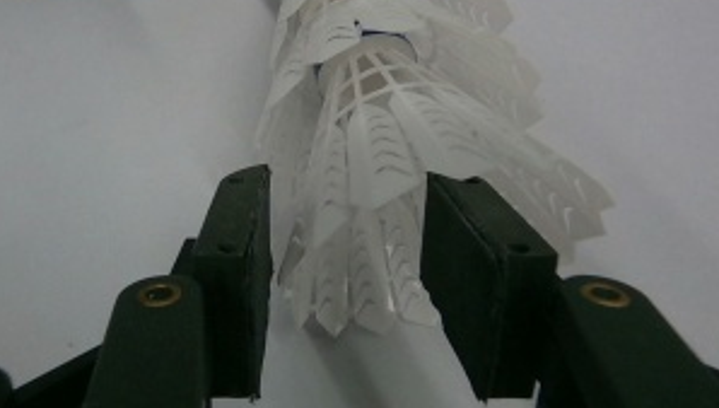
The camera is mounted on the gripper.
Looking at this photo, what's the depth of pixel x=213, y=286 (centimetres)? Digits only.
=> 6.9
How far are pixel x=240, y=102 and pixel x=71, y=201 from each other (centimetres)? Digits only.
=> 5.2
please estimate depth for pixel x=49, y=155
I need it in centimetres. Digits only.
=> 12.8
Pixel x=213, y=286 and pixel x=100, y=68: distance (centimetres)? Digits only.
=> 10.5
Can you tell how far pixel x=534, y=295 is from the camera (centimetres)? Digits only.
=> 7.2
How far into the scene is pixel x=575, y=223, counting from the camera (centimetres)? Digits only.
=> 13.8
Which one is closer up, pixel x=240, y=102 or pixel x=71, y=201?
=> pixel x=71, y=201
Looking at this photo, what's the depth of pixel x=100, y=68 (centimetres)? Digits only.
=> 14.3
